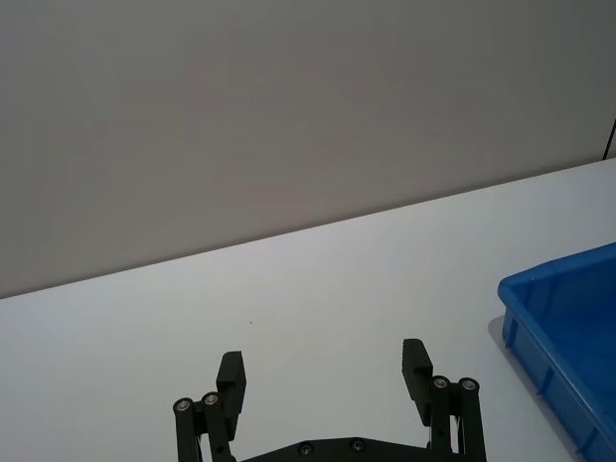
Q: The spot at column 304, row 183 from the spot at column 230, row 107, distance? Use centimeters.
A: 13 cm
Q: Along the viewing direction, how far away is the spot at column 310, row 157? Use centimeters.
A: 47 cm
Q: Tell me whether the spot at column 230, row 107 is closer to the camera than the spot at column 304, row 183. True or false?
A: True
